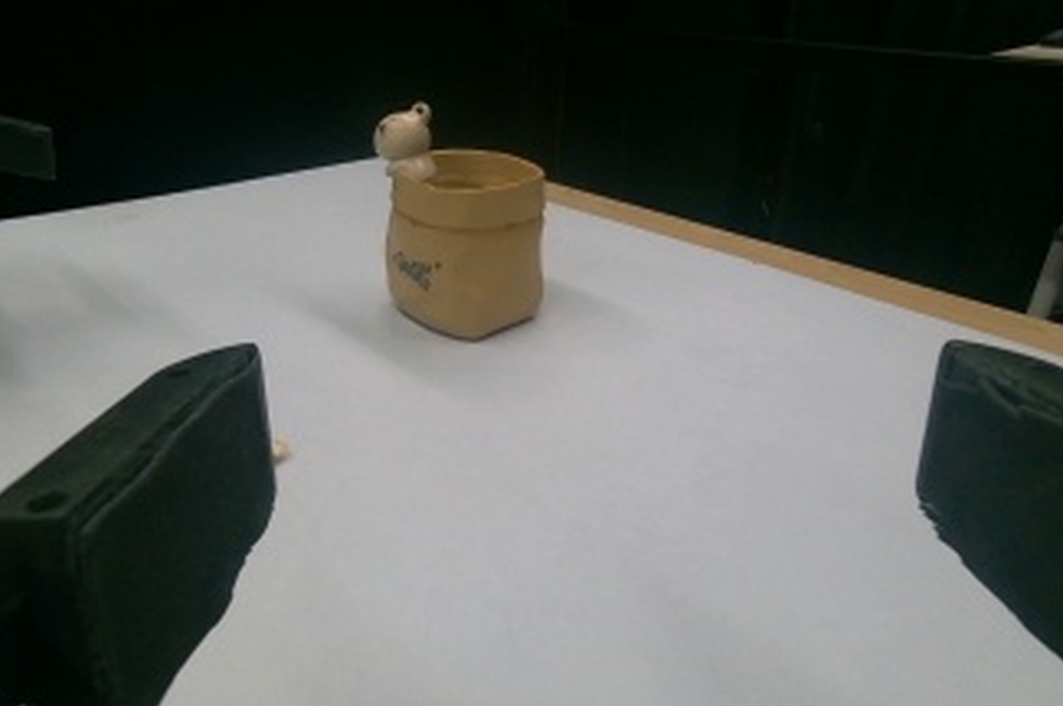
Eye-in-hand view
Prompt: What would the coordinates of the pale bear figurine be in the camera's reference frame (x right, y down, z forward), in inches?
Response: -2.4, -3.5, 13.2

